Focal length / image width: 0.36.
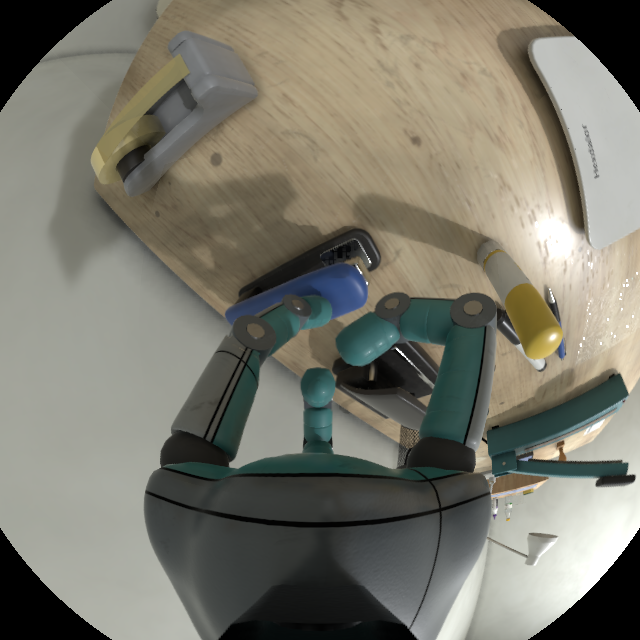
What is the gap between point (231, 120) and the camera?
11.6 cm

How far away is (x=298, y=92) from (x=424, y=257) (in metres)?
0.153

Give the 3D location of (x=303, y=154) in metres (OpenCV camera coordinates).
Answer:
(-0.011, -0.114, 0.130)

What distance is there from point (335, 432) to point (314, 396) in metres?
0.284

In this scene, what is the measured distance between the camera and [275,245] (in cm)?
18.7

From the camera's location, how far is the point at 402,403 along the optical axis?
0.179 metres

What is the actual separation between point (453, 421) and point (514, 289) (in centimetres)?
10.3

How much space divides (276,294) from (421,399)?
268 millimetres

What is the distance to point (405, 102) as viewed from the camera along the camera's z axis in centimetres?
9.0

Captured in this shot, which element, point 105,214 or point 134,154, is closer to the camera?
point 134,154

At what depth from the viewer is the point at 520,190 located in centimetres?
10.1

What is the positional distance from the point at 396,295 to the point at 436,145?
11.0cm

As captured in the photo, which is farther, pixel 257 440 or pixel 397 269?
pixel 257 440

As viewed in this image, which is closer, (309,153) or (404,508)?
(404,508)

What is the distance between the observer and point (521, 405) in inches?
10.48

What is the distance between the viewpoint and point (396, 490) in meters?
0.025

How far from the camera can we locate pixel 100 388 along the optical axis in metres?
0.142

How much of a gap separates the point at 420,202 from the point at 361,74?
99 millimetres

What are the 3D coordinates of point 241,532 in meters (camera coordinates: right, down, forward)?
(-0.010, 0.026, 0.019)

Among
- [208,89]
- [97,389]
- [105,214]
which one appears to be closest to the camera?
[208,89]

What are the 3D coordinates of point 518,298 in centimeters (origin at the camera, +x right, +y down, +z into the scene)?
(10.9, -1.2, 9.2)

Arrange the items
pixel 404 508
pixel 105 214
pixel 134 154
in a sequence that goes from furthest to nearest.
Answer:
1. pixel 105 214
2. pixel 134 154
3. pixel 404 508

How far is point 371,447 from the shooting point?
396 mm
